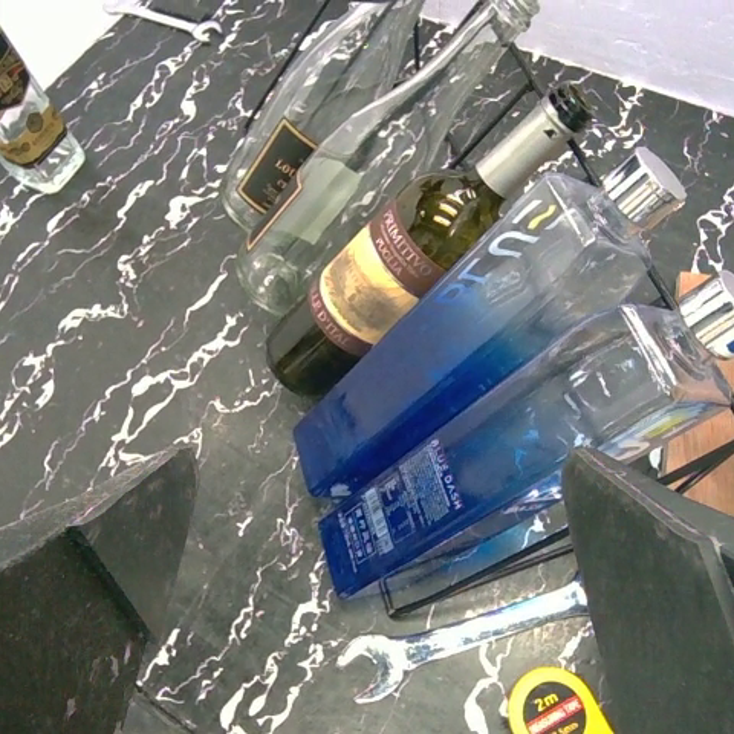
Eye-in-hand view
The arm's lateral step to align the jaws with the dark wine bottle is 1 cm to the right.
From the end effector fingertips to the wrench at (396, 653) it is 36 cm.
To be level with the dark wine bottle, the gripper must still advance 25 cm.
